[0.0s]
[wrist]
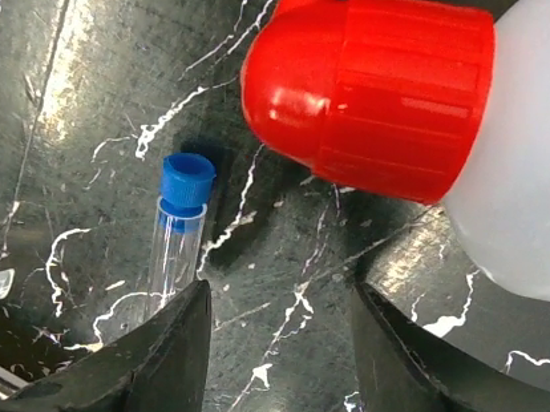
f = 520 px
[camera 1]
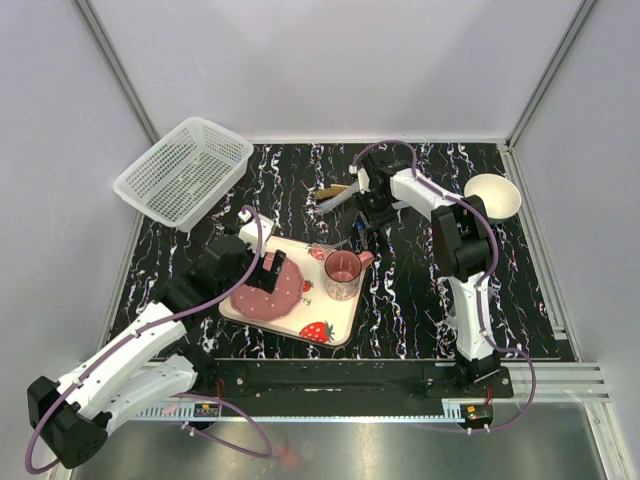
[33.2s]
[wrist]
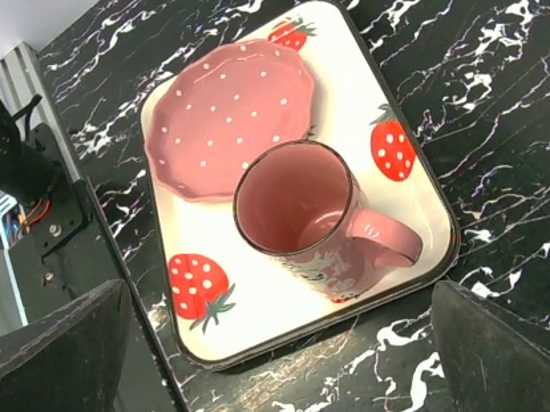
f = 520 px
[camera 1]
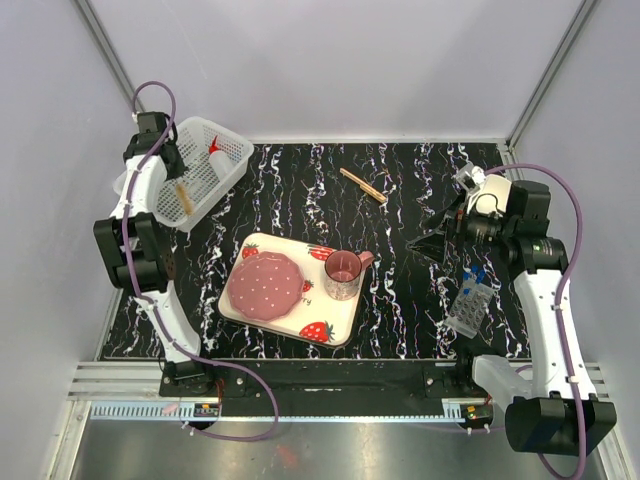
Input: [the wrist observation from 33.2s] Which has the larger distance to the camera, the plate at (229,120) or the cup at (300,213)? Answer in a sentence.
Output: Comparing the plate at (229,120) with the cup at (300,213), the object at greater depth is the plate.
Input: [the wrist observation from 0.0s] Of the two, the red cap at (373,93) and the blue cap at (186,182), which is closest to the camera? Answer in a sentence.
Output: Between the blue cap at (186,182) and the red cap at (373,93), the nearer to the camera turns out to be the red cap.
